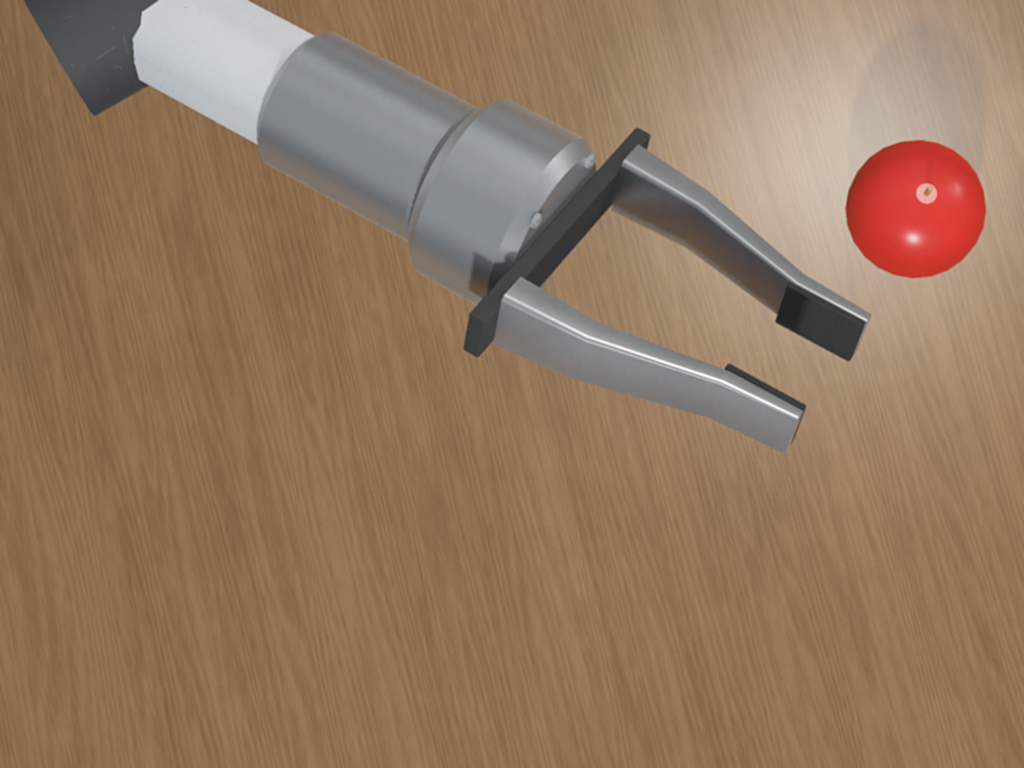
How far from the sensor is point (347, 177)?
27.86 inches

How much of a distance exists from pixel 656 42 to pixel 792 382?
0.170 m

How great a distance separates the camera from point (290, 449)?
980mm

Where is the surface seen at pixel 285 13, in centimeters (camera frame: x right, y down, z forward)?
(-10.5, -17.2, 101.3)

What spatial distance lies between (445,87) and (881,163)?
204 millimetres

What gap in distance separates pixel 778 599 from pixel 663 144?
21.4cm

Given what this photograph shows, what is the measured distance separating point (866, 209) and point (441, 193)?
0.315 m

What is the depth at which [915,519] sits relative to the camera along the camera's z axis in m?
0.972

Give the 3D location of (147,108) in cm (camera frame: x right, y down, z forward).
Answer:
(-16.8, -12.7, 100.6)

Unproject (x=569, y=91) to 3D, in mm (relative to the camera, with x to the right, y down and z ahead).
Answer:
(26, -135, 1005)

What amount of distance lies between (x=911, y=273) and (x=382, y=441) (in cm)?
24.6

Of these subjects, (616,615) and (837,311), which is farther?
(616,615)

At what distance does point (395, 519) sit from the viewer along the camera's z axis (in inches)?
38.36

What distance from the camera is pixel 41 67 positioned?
101.0cm

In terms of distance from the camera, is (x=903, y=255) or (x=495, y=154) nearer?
(x=495, y=154)

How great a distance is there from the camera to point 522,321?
0.676m

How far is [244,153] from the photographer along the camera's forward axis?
1002 mm

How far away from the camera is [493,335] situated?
685 millimetres

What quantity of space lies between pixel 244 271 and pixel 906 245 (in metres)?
0.296

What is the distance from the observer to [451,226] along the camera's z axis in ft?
2.255

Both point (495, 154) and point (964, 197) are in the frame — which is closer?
point (495, 154)
